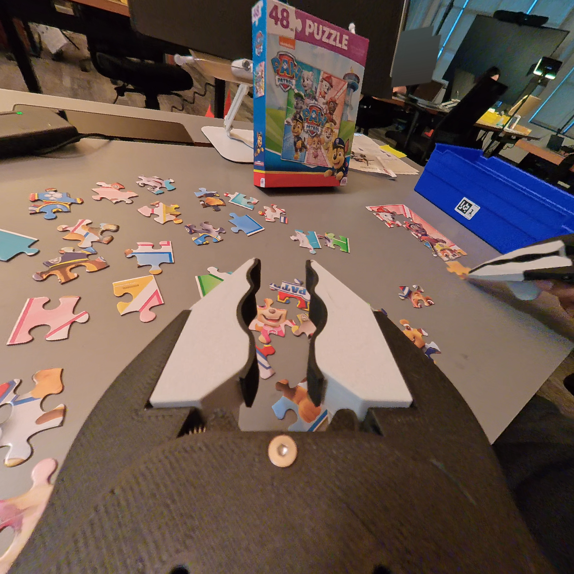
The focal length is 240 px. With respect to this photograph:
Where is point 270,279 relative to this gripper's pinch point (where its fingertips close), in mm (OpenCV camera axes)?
(-18, 5, 120)

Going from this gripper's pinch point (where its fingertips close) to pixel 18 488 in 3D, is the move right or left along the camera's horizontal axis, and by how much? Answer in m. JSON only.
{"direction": "left", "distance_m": 0.140}

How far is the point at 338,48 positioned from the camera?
0.352 metres

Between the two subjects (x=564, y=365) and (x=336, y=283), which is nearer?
(x=336, y=283)

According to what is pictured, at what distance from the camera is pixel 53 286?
0.665ft

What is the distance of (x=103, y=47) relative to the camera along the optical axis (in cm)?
151.5

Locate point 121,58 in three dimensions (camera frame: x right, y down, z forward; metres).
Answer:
(-1.033, -1.425, 1.500)

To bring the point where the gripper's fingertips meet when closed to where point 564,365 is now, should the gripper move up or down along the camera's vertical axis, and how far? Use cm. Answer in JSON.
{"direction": "down", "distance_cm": 46.0}

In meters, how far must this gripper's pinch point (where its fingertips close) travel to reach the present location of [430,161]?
0.579

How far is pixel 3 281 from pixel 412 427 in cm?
29.6

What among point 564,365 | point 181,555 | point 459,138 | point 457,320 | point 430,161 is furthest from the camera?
point 459,138

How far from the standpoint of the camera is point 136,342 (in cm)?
19.0

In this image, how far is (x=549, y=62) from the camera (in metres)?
2.627

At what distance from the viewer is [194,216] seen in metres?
0.314

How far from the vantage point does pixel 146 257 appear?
0.816ft

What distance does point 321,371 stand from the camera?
0.234 feet

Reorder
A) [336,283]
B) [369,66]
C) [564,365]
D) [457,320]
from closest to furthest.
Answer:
[336,283] → [457,320] → [369,66] → [564,365]

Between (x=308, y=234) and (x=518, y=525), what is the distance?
329mm

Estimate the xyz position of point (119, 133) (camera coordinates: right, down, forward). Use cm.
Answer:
(-28.6, -26.2, 41.2)

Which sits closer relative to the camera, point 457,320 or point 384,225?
point 457,320

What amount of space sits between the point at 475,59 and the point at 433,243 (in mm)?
6628

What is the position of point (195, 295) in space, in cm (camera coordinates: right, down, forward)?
(-8.8, 0.9, 23.2)

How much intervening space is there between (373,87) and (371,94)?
0.035ft

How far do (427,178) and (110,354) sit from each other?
0.672 m

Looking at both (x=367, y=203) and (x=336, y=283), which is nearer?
(x=336, y=283)

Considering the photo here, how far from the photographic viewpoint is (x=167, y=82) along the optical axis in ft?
5.339

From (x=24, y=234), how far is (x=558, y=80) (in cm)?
776.8
